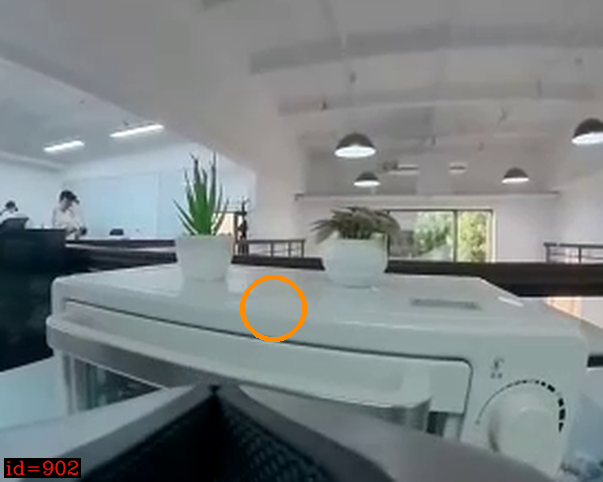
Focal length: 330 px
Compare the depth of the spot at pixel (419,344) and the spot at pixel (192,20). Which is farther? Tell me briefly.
That's the spot at pixel (192,20).
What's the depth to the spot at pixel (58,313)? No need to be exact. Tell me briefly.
It's 256 mm away.
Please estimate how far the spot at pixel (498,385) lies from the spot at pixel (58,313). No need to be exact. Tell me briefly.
It comes to 348 mm.
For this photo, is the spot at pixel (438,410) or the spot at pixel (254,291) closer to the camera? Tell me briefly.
Looks like the spot at pixel (438,410).
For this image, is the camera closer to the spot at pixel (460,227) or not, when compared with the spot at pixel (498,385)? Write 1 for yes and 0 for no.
0
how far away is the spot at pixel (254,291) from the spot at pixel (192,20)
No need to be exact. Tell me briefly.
Around 3781 mm, point to point.
